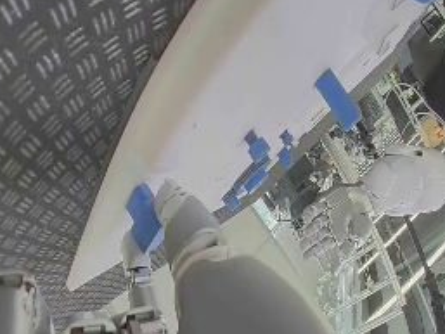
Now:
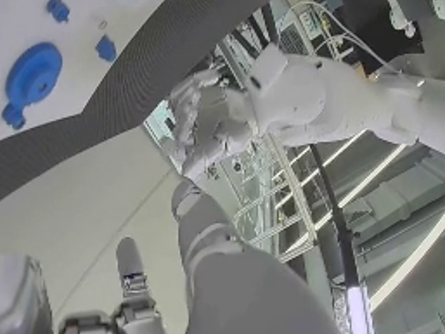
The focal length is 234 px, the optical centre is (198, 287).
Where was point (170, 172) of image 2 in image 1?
[269, 238]
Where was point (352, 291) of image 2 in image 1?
out of view
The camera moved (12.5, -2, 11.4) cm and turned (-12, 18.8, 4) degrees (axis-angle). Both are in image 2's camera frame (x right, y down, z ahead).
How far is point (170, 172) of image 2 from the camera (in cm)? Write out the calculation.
Match in image 1: (269, 238)
Lens distortion: too large to triangulate
Depth ≈ 148.1 cm
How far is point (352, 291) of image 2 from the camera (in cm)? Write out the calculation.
Match in image 1: out of view, so can't triangulate
Depth ≈ 60.5 cm
